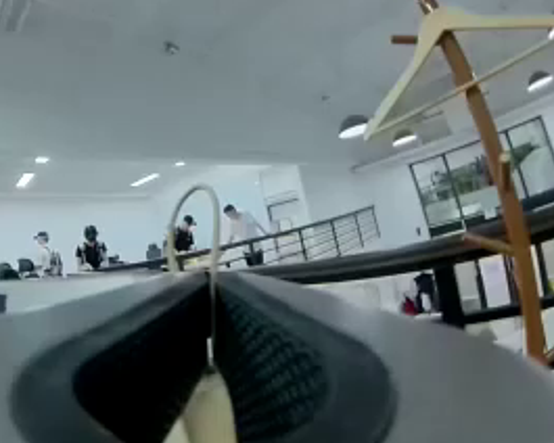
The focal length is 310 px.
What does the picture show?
A tilted wide-angle view of a bright indoor space, with a dark gripper in the foreground, a pale hanger on a wooden stand at the right, and several people beyond a railing.
How far does the camera sit from pixel (40, 21)?
211cm
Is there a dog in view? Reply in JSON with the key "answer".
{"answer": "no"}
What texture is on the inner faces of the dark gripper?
A raised, grid-like texture
